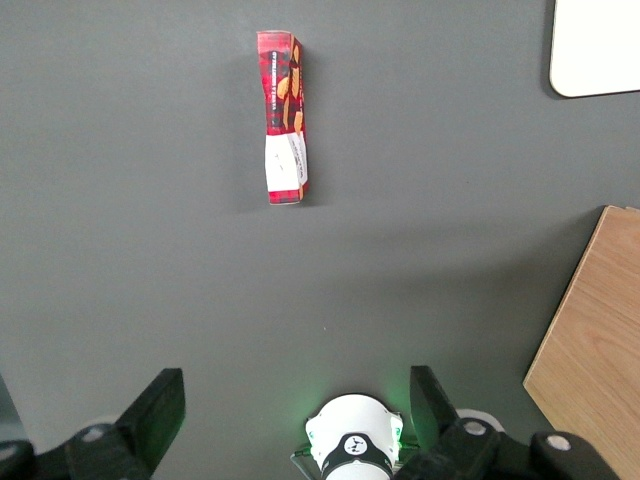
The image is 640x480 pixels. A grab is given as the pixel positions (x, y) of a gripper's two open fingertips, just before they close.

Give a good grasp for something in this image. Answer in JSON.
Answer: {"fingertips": [[254, 133], [305, 120]]}

